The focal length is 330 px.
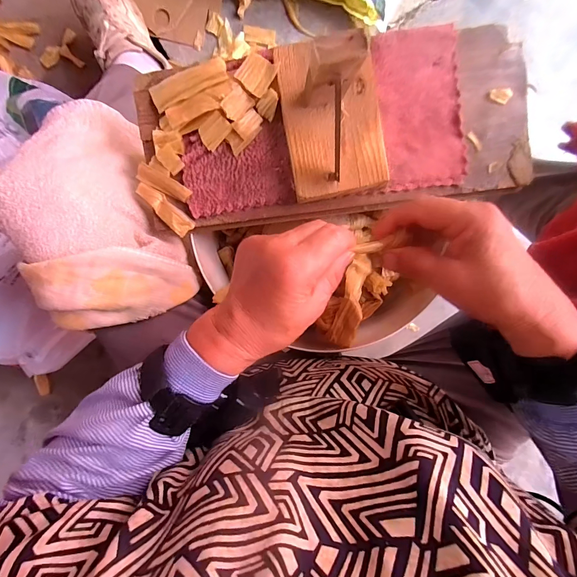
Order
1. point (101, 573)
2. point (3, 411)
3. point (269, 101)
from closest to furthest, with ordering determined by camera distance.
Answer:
point (101, 573) → point (269, 101) → point (3, 411)

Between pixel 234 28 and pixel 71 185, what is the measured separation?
0.51m

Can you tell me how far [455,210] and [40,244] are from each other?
0.35 m

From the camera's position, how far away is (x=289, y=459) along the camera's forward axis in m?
0.24

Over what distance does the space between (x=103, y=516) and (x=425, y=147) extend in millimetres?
400

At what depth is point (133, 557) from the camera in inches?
7.53

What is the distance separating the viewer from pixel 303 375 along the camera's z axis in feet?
1.10

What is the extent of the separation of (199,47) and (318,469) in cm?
73.0

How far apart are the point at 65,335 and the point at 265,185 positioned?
1.382 feet

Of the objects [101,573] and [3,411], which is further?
[3,411]

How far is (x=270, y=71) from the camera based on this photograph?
314 mm

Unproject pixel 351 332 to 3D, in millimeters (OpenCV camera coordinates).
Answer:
(70, 49, 371)

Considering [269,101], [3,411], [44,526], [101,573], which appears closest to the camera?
[101,573]

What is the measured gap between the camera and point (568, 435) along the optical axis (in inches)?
9.05

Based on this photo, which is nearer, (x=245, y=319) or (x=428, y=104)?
(x=245, y=319)

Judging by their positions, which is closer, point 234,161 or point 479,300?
point 479,300

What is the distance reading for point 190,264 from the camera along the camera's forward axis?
38.6 cm

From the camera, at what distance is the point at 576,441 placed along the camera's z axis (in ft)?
0.74

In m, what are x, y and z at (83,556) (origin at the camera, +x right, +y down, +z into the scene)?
(-0.120, 0.157, 0.196)

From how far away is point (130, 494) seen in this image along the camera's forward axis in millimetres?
250

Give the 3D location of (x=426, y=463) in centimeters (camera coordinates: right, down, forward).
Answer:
(8.8, 11.2, 21.3)

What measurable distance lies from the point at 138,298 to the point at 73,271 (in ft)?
0.20

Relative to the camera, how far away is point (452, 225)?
0.23m
